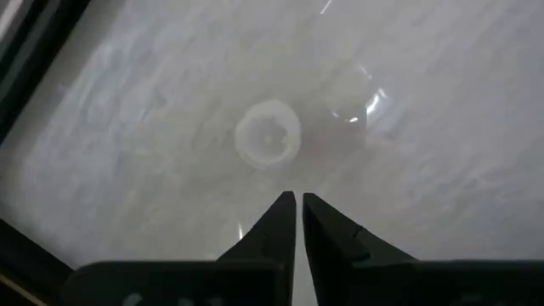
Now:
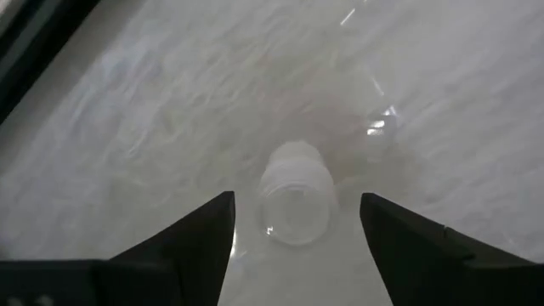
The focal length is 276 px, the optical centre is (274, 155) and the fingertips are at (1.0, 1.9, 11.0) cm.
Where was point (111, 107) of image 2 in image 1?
[112, 90]
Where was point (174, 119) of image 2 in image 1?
[165, 94]
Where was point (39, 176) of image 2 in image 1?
[53, 162]
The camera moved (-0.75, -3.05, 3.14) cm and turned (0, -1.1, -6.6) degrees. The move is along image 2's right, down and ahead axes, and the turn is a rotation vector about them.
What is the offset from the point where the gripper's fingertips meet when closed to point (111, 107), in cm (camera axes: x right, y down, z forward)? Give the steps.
Same point in image 1: (112, 90)
Lens distortion: small
Corrected for the turn = (112, 90) rotated by (0, 1.1, 6.6) degrees = (127, 73)
Shift in y = 73 - 107 = -34 px
Pixels from centre = 73 - 155 = -82 px
Depth = (focal length × move down - pixels from centre × move ahead) / shift = (276 × (-3.05) - (-82) × 3.14) / (-34) = (-841.8 - (-257.48)) / (-34) = -584.32 / (-34) = 17.2 cm
Right of the camera = (x - centre x) × depth / focal length = (111 - 274) × 17.2 / 276 = -10.2 cm
Down from the camera = (y - centre y) × depth / focal length = (107 - 155) × 17.2 / 276 = -3.0 cm
From the fingertips = (right, down, depth) - fingertips = (-10.2, -3.0, 17.2) - (1.0, 1.9, 11.0) = (-11.2, -4.9, 6.2) cm
Would the fingertips close on that exact spot? no
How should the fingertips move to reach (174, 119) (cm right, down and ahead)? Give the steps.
Same point in image 1: (165, 94)
Lens distortion: small
Corrected for the turn = (165, 94) rotated by (0, 1.1, 6.6) degrees = (179, 83)
Shift in y = 83 - 119 = -36 px
Pixels from centre = 83 - 155 = -72 px
Depth = (focal length × move down - pixels from centre × move ahead) / shift = (276 × (-3.05) - (-72) × 3.14) / (-36) = (-841.8 - (-226.08)) / (-36) = -615.72 / (-36) = 17.1 cm
Right of the camera = (x - centre x) × depth / focal length = (174 - 274) × 17.1 / 276 = -6.2 cm
Down from the camera = (y - centre y) × depth / focal length = (119 - 155) × 17.1 / 276 = -2.2 cm
From the fingertips = (right, down, depth) - fingertips = (-6.2, -2.2, 17.1) - (1.0, 1.9, 11.0) = (-7.2, -4.1, 6.1) cm
Would the fingertips close on that exact spot? no
